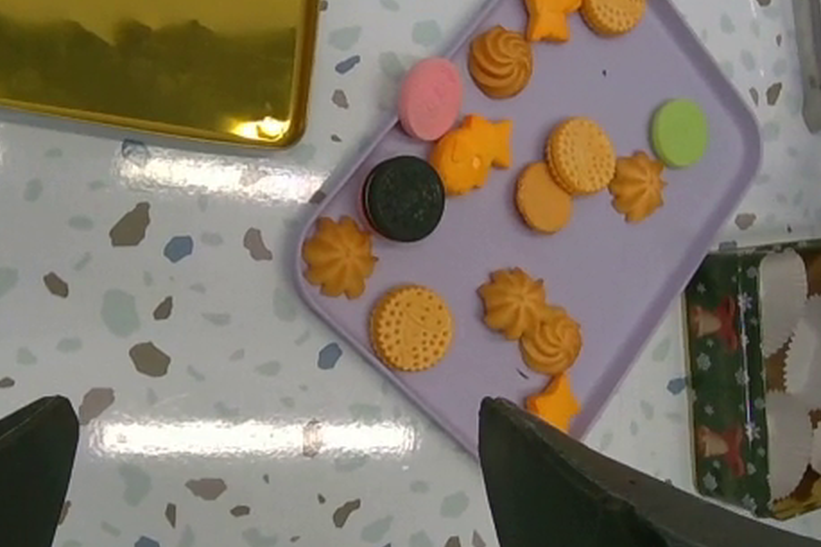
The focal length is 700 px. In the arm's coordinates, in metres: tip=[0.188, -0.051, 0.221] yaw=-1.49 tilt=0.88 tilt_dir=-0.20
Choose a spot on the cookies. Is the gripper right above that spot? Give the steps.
Cookies: at (581, 155)
Spot straight below the gripper: (153, 334)
Gap right in the image: about 0.249 m
Gap up in the image: about 0.104 m
Image right, in the arm's axes = (cos(yaw), sin(yaw)) = (cos(-1.49), sin(-1.49)) = (0.081, -0.997)
Image up, in the arm's axes = (-sin(yaw), cos(yaw)) = (0.997, 0.081)
Move = gap right * image right + gap up * image up = 0.249 * (0.081, -0.997) + 0.104 * (0.997, 0.081) = (0.124, -0.240) m
New position = tip + move = (0.188, -0.051) + (0.124, -0.240) = (0.312, -0.291) m
Distance to move = sqrt(0.124^2 + (-0.240)^2) = 0.270 m
Lined up (within 0.02 m)? 0.270 >= 0.02, so no
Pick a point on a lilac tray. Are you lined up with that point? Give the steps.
Lilac tray: at (646, 277)
Spot straight below the gripper: (153, 334)
Gap right in the image: about 0.315 m
Gap up in the image: about 0.032 m
Image right, in the arm's axes = (cos(yaw), sin(yaw)) = (cos(-1.49), sin(-1.49)) = (0.081, -0.997)
Image up, in the arm's axes = (-sin(yaw), cos(yaw)) = (0.997, 0.081)
Move = gap right * image right + gap up * image up = 0.315 * (0.081, -0.997) + 0.032 * (0.997, 0.081) = (0.057, -0.311) m
New position = tip + move = (0.188, -0.051) + (0.057, -0.311) = (0.245, -0.362) m
Distance to move = sqrt(0.057^2 + (-0.311)^2) = 0.316 m
Lined up (within 0.02 m)? 0.316 >= 0.02, so no
